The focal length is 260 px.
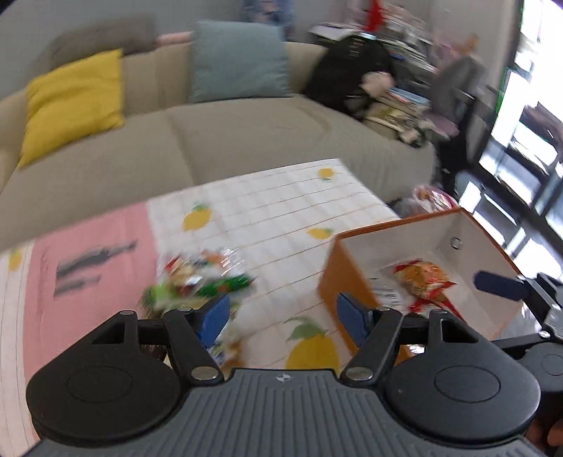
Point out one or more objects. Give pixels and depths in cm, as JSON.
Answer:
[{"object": "pink mat", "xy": [88, 253], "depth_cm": 37.9}, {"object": "lemon-print tablecloth", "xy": [274, 210], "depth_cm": 50.8}, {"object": "orange-and-red chip bag", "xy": [422, 276], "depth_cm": 36.6}]

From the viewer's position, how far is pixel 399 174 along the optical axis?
92.6 centimetres

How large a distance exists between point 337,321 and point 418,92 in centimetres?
128.2

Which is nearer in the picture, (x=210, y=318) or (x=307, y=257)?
(x=210, y=318)

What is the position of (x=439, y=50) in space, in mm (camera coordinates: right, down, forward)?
(1186, -1410, 1350)

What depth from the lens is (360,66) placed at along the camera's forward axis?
0.906 m

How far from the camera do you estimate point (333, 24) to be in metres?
1.145

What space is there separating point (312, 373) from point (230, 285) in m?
0.306

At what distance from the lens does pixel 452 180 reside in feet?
3.876

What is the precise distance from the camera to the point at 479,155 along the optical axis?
1.670 metres

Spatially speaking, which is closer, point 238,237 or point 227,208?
point 238,237

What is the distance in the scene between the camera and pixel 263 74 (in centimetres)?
96.5

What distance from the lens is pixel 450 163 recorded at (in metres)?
1.122

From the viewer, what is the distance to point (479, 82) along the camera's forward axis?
889 millimetres

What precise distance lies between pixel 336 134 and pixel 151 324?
0.837m

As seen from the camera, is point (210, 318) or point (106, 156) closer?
point (210, 318)

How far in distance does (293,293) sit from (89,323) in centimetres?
31.4

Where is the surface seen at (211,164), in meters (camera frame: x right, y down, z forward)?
(-0.179, -0.180, 0.622)
